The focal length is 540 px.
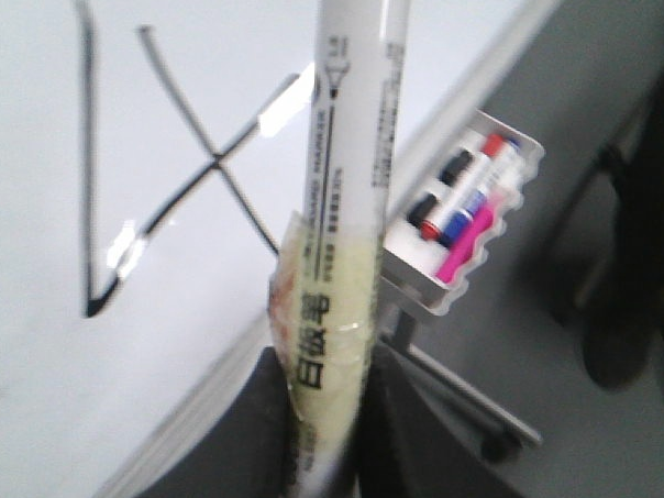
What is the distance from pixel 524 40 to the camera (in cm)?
37.3

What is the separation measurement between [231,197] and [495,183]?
342 millimetres

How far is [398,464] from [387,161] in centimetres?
4.8

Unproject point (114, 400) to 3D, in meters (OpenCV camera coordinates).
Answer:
(-0.078, 0.055, 0.198)

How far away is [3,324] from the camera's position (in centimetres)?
17.9

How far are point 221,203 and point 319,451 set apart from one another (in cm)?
14.4

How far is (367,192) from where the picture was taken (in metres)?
0.092

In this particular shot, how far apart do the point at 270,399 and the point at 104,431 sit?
135mm

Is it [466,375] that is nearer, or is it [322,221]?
[322,221]

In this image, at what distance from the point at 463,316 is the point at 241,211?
1.046 metres

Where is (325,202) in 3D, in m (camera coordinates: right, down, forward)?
(-0.001, -0.008, 0.093)

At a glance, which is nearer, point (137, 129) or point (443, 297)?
point (137, 129)

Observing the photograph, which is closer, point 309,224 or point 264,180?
point 309,224

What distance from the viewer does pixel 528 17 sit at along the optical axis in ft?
1.238

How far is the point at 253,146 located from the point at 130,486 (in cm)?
14.2

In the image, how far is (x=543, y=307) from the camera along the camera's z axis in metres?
1.245

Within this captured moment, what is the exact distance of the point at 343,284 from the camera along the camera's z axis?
0.096 metres

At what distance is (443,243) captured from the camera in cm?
47.5

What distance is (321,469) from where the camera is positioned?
0.104m

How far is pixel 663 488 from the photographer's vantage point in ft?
3.450

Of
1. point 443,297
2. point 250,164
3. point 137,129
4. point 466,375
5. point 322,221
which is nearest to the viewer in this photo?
point 322,221

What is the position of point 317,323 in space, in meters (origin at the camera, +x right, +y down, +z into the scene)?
(-0.003, 0.013, 0.098)

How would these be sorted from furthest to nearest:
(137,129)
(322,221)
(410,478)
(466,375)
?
(466,375), (137,129), (322,221), (410,478)
